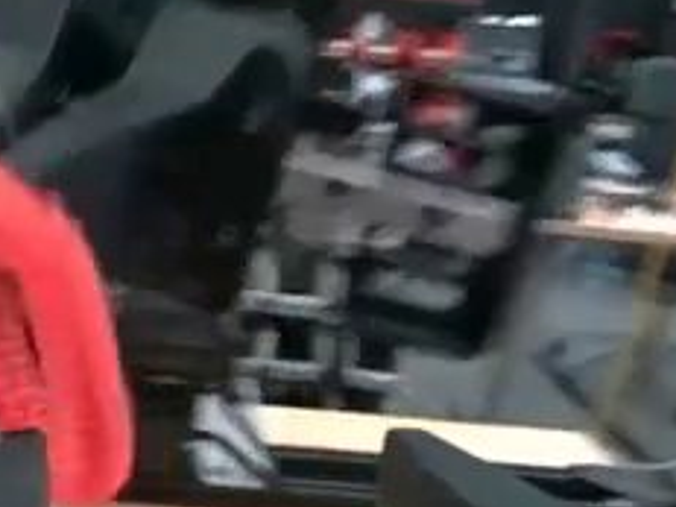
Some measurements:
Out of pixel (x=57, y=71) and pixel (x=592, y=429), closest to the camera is pixel (x=57, y=71).
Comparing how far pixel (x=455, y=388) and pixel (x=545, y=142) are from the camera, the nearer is pixel (x=545, y=142).
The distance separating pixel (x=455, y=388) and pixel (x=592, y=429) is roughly 458 mm.
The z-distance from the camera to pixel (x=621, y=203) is 2633 mm.
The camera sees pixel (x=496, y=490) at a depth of 91 mm.
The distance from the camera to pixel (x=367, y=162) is 214 mm.
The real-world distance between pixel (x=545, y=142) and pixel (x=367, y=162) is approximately 40 mm.
